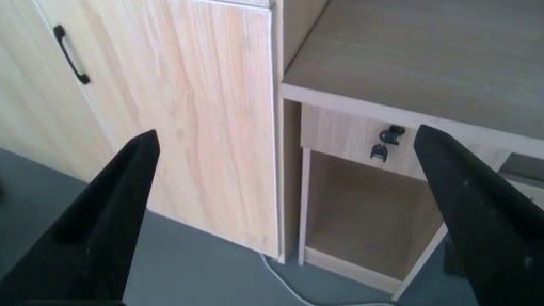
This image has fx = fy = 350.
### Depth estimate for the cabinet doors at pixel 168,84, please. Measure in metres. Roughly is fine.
It's roughly 0.60 m from the lens.

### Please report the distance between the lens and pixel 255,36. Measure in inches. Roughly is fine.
Its depth is about 18 in.

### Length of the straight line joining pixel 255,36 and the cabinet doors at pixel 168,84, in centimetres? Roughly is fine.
Just about 21 cm.

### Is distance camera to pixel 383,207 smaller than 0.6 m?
no

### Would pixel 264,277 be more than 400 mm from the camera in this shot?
yes

